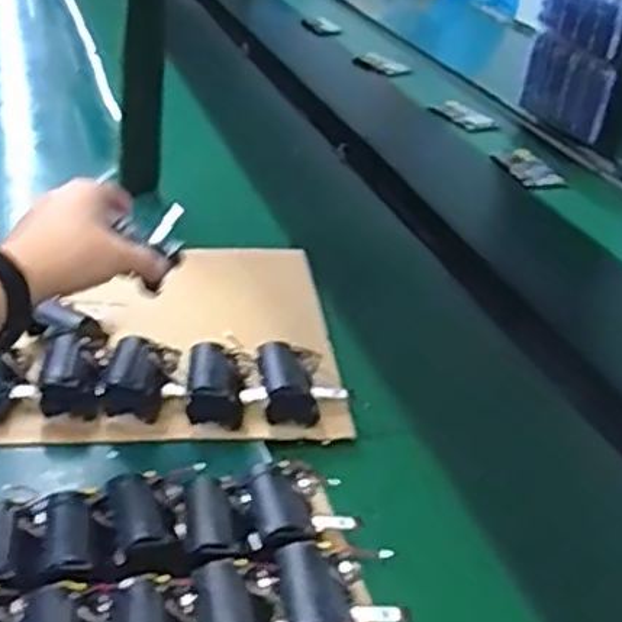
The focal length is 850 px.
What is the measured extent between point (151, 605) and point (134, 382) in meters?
0.217

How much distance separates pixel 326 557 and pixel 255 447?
0.158 m

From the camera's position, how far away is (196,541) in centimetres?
52.7

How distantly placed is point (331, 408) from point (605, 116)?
2.505 ft

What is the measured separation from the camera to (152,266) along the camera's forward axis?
60.3cm

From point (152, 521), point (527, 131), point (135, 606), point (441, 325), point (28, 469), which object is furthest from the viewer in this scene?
point (527, 131)

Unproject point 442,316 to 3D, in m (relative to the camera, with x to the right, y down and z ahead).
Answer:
(0.126, 0.006, 0.852)

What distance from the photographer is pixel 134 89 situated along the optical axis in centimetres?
94.3

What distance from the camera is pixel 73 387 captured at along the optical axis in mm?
670

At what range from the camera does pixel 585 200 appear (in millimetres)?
1180

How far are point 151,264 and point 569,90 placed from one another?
0.903 m

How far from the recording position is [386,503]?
63.3cm

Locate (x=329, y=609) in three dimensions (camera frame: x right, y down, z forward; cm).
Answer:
(1.0, 17.8, 50.8)

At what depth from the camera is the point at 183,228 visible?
1132mm

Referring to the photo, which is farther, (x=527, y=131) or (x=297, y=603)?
(x=527, y=131)

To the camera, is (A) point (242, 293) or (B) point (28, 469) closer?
(B) point (28, 469)

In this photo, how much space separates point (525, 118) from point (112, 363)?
0.949 meters

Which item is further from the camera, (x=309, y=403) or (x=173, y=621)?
(x=309, y=403)

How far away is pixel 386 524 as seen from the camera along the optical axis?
614 millimetres

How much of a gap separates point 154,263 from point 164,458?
16.0 centimetres

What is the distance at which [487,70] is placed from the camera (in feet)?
7.710

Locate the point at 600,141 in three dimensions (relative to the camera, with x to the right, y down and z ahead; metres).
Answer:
(0.403, -0.239, 1.261)

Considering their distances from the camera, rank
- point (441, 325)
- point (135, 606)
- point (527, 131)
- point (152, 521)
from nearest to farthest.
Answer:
point (135, 606)
point (152, 521)
point (441, 325)
point (527, 131)
